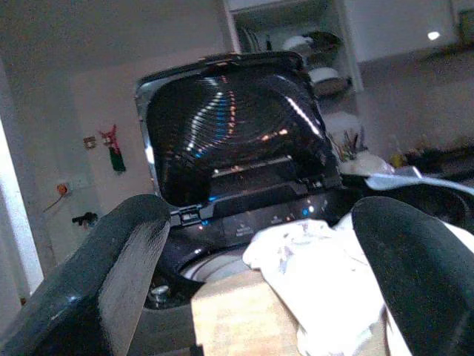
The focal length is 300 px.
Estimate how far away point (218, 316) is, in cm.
38.5
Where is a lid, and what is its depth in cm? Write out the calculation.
Location: (232, 125)
Opposite edges: (144, 140), (318, 113)
Size in the image = sqrt((318 - 144)^2 + (140 - 113)^2) = 176 px
Real size: about 46.4 cm
Distance from the camera = focal length * real size / size in the image = 300 * 46.4 / 176 = 79.1 cm
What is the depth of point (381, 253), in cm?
8.5
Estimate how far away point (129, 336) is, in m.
0.08
